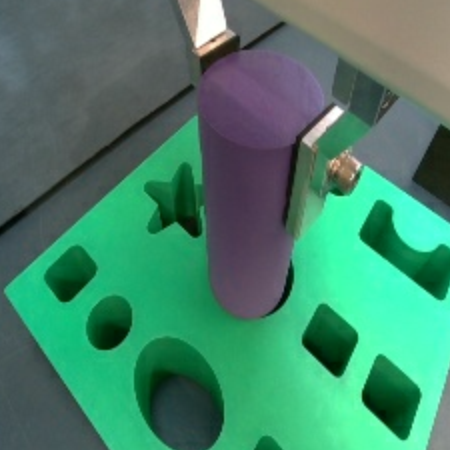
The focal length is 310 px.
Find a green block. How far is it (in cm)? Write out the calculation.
Location: (341, 387)
Opposite edges: (32, 266), (442, 382)
Span in pixels = sqrt((442 - 32)^2 + (382 - 266)^2) = 426 px
Physical span ≈ 25.4 cm
Depth = focal length * physical span / span in pixels = 310 * 25.4 / 426 = 18.5 cm
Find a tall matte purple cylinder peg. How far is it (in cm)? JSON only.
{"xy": [253, 109], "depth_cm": 11.9}
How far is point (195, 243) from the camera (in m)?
0.214
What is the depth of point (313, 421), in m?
0.164
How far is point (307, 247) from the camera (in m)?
0.216
